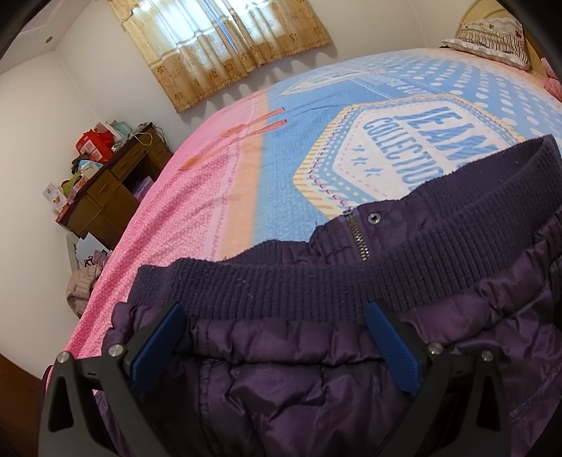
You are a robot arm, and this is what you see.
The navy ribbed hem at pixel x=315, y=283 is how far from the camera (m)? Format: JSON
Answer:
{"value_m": 0.121}
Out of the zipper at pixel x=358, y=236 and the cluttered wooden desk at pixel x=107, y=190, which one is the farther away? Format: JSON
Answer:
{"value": "cluttered wooden desk"}
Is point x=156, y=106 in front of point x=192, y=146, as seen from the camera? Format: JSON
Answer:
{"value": false}
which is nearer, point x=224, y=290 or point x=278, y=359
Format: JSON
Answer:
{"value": "point x=278, y=359"}
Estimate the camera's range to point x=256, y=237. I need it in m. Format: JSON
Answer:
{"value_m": 0.213}
